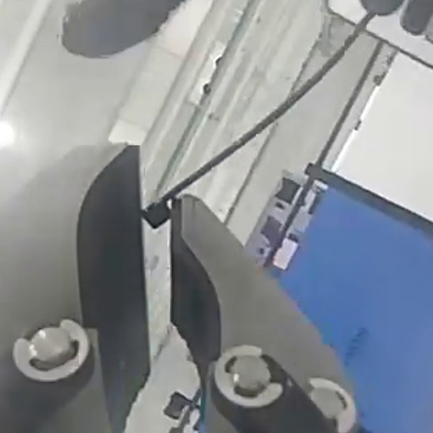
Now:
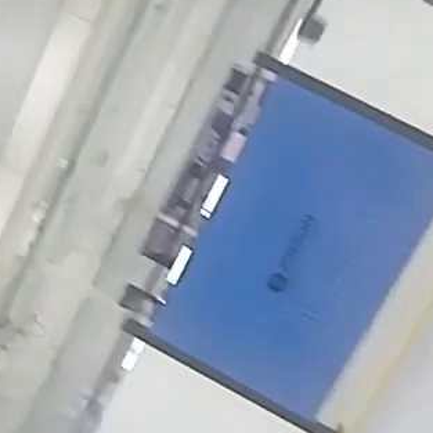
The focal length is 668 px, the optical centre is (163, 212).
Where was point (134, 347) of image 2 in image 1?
out of view
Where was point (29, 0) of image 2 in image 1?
[88, 109]
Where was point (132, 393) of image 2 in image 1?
out of view
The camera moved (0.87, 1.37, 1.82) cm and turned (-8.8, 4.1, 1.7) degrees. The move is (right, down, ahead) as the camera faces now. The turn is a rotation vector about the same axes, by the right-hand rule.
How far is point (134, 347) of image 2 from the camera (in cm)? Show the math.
Same point in image 1: out of view, so can't triangulate
Depth by eye ≈ 359.2 cm
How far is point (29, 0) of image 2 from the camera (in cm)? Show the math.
Same point in image 1: (88, 109)
Lens distortion: small
With the camera's turn undone = (88, 109) rotated by (8.8, -4.1, -1.7) degrees = (31, 2)
Shift in x = 31 - 29 = 2 px, too small to triangulate
Depth by eye ≈ 552.5 cm
